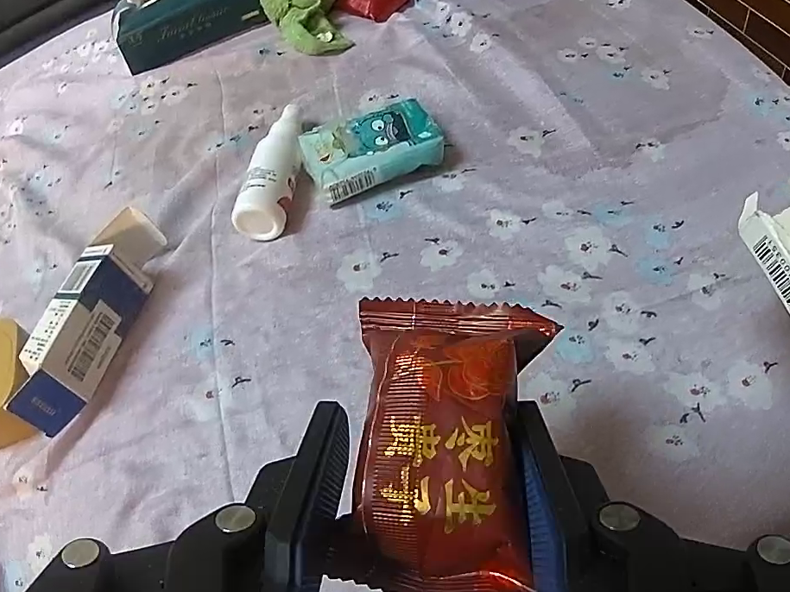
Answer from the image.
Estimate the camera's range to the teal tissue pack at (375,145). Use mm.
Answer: Close to 291 millimetres.
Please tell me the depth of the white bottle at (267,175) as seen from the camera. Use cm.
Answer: The camera is 27 centimetres from the white bottle at (267,175).
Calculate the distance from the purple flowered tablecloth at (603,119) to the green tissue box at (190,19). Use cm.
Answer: The distance is about 37 centimetres.
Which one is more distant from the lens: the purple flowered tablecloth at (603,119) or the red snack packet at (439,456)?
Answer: That would be the purple flowered tablecloth.
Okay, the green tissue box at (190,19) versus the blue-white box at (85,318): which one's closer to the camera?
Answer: That's the blue-white box.
